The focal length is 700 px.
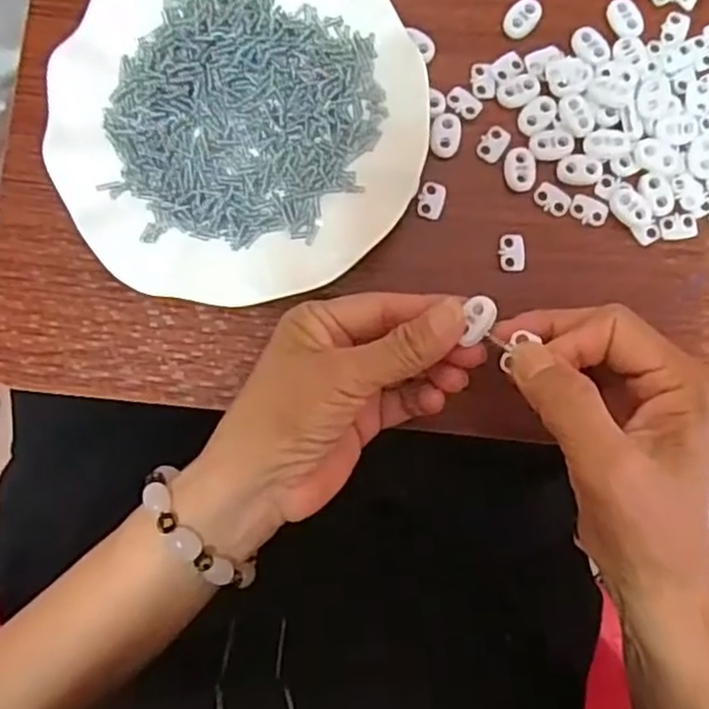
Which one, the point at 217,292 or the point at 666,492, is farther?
the point at 217,292

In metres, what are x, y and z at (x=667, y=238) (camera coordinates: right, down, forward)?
(0.160, -0.059, 0.356)

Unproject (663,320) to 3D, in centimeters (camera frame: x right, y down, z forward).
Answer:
(15.8, -1.7, 35.8)

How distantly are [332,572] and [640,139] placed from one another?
0.284 metres

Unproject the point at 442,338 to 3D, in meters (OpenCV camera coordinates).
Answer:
(0.037, -0.007, 0.292)

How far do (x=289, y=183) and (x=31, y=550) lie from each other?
31.4cm

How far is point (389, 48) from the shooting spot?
13.78 inches

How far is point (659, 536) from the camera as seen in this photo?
0.256 meters

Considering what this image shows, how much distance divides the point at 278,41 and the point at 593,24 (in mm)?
166

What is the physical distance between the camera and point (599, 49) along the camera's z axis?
36.1 centimetres

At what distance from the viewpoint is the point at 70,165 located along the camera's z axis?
13.63 inches

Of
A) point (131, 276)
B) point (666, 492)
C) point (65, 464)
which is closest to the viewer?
point (666, 492)

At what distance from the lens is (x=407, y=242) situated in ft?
1.184

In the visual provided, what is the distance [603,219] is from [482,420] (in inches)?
4.75

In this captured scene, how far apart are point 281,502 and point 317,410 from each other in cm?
4.6

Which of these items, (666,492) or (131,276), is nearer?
(666,492)

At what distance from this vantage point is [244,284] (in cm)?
34.1

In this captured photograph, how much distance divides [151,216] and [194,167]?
0.034 m

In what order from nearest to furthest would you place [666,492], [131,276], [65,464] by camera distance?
[666,492], [131,276], [65,464]

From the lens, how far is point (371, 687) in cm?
38.0

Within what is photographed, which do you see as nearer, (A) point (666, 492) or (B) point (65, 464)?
(A) point (666, 492)

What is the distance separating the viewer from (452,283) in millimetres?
359

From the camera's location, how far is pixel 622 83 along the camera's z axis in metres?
0.353
